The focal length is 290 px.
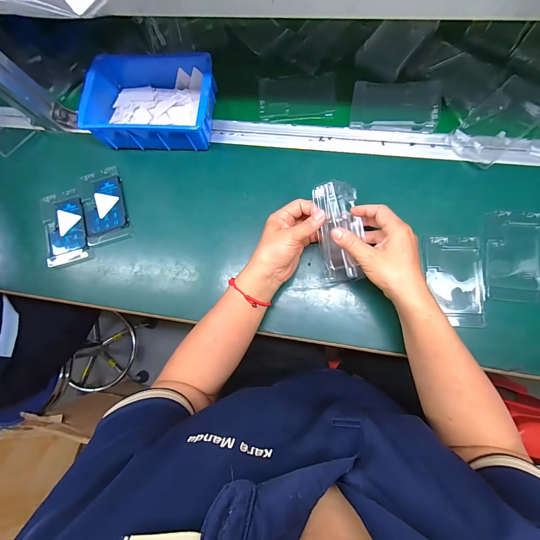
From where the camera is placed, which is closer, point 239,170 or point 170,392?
point 170,392

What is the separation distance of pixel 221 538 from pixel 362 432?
144mm

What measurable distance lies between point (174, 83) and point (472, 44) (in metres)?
0.481

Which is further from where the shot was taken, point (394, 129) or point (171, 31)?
point (171, 31)

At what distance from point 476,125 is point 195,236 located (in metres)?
0.455

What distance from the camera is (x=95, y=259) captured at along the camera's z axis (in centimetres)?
48.0

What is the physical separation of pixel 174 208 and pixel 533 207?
531 millimetres

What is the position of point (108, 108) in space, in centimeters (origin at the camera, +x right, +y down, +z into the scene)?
(-27.5, -27.6, 49.4)

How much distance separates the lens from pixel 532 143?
41.8 cm

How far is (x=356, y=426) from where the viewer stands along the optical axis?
261 millimetres

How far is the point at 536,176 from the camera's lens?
41.2cm

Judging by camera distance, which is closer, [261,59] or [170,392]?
[170,392]

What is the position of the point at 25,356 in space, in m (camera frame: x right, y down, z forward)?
(-0.555, 0.197, 0.656)

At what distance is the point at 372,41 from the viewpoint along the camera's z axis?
1.510ft

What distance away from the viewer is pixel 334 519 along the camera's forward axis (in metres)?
0.199

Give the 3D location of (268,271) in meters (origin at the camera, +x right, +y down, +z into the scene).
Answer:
(-0.002, 0.001, 0.362)

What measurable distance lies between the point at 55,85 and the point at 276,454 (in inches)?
27.53

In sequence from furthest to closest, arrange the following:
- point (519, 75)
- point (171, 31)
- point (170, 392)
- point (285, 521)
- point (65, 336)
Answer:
point (65, 336)
point (171, 31)
point (519, 75)
point (170, 392)
point (285, 521)

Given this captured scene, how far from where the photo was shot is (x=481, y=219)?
1.359 feet

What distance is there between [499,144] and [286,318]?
39.6cm

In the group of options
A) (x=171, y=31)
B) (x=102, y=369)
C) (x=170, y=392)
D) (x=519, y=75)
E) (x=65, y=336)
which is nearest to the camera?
(x=170, y=392)

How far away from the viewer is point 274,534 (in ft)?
0.545

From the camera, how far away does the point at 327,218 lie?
364 mm
